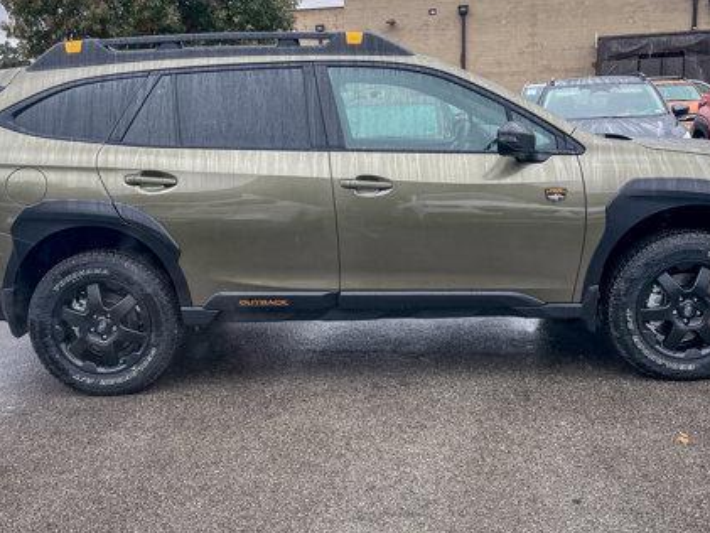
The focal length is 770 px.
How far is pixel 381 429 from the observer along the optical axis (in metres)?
3.70

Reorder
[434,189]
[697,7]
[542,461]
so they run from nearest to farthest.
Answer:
[542,461] → [434,189] → [697,7]

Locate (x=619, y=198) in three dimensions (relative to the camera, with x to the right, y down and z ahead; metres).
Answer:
(1.37, -0.35, 3.98)

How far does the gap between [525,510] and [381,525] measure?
559mm

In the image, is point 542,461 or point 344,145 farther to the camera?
point 344,145

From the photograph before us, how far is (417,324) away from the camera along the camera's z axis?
5390mm

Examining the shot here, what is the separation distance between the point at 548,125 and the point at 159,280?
7.30 ft

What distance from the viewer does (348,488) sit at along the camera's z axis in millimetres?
3146

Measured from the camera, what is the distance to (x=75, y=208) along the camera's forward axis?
393 centimetres

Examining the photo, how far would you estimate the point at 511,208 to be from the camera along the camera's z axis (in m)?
3.97

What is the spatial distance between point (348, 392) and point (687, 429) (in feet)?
5.59

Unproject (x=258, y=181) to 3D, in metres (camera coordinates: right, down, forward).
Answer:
(-0.50, -0.44, 3.95)

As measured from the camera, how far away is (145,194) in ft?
13.0

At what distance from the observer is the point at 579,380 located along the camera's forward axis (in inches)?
167

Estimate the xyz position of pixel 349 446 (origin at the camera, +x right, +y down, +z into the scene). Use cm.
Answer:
(-2, 83, 354)

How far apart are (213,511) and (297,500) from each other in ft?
1.10

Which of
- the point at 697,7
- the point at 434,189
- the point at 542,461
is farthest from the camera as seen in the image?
the point at 697,7

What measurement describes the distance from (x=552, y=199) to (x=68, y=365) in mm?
2722

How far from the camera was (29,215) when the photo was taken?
3.95 meters

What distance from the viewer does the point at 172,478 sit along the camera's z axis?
3285 mm

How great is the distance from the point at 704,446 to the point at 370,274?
1.78 meters

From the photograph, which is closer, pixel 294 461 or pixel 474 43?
pixel 294 461

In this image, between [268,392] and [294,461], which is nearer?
[294,461]
